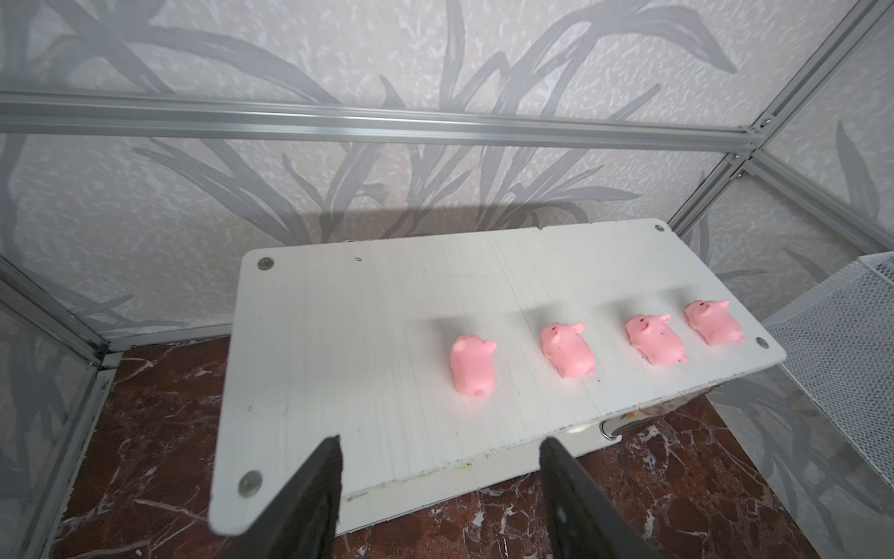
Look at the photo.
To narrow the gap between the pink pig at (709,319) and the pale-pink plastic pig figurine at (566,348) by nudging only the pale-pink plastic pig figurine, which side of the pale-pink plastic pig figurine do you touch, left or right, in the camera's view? left
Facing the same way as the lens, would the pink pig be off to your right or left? right
